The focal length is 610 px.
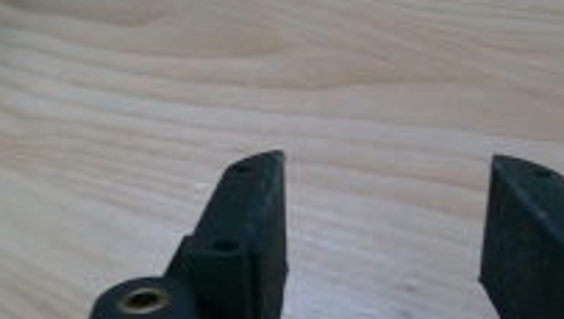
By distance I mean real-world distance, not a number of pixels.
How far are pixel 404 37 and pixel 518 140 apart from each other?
0.059m

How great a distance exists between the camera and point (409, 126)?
0.591 ft

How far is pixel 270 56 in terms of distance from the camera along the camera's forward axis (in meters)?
0.210

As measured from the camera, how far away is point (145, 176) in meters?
0.177

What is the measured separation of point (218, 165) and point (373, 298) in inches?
2.44

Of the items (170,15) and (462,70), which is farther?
(170,15)

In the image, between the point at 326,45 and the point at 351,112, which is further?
the point at 326,45

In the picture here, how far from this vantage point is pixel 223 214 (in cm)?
8.4

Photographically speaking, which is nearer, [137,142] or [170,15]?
[137,142]

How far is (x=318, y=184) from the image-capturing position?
168 mm

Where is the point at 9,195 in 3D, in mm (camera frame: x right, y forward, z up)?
(-76, 177, -10)

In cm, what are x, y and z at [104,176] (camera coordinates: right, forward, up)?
(-5.0, 17.8, -0.5)

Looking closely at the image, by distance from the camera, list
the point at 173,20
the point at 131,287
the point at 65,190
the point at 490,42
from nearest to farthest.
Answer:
the point at 131,287, the point at 65,190, the point at 490,42, the point at 173,20

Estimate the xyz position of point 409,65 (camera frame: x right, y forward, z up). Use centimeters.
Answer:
(4.3, 20.0, 3.1)

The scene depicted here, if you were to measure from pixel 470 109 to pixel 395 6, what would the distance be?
61mm

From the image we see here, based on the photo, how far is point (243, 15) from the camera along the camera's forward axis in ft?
0.750

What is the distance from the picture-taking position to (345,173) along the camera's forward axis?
0.170m

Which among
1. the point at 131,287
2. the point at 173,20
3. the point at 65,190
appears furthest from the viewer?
the point at 173,20

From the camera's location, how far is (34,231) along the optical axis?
16.7 cm

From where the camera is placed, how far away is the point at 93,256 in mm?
159

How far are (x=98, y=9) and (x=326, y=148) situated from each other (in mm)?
117

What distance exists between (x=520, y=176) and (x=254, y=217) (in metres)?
0.042

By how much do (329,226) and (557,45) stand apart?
0.108m
